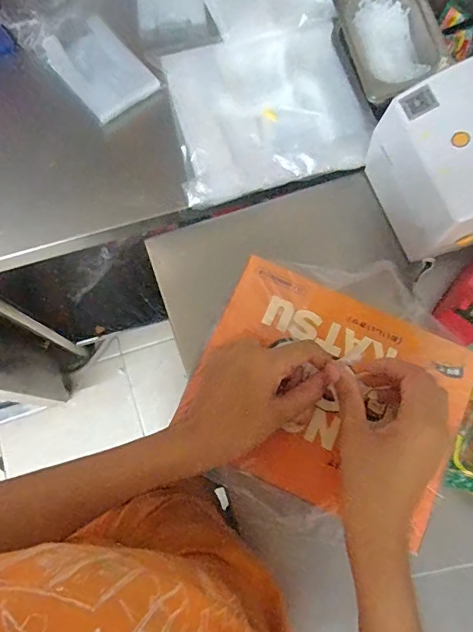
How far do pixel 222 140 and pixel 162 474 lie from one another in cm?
47.6

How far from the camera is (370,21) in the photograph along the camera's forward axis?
612 millimetres

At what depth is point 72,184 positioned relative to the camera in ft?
2.162

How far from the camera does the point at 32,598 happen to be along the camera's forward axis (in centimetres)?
20.8

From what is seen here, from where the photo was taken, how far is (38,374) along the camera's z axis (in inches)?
45.98

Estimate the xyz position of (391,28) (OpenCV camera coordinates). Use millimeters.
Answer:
(205, -378, 608)

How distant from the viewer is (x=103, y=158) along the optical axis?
0.664 m

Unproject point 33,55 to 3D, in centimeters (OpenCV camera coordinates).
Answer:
(-29.9, -38.3, 68.0)

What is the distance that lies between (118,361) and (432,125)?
1.058m

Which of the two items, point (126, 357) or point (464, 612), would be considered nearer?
point (464, 612)

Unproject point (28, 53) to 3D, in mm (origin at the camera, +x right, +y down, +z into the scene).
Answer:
(-306, -386, 679)

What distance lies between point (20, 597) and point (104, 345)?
3.743ft

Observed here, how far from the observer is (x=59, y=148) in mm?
671

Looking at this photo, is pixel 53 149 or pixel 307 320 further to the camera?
pixel 53 149

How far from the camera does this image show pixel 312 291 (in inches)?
15.92

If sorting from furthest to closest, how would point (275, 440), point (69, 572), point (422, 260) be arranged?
1. point (422, 260)
2. point (275, 440)
3. point (69, 572)

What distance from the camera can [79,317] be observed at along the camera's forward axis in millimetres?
1141

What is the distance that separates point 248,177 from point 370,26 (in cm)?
25.4

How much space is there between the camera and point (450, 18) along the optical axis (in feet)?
2.142

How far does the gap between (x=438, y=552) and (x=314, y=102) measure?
2.298 ft

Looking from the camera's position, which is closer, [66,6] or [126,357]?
[66,6]

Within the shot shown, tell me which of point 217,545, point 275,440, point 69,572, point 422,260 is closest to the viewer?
point 69,572

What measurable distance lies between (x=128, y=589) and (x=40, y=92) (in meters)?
0.687
